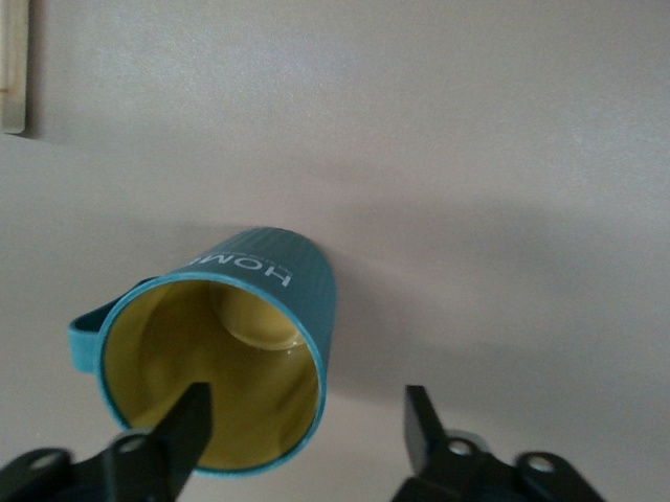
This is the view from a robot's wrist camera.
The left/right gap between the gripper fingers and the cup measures 4cm to the left.
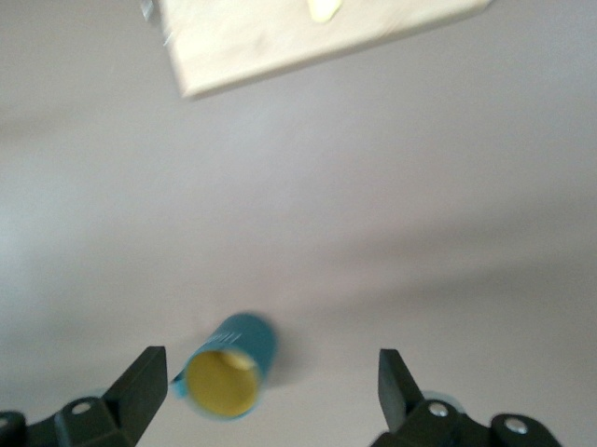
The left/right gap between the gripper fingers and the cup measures 8cm to the left.
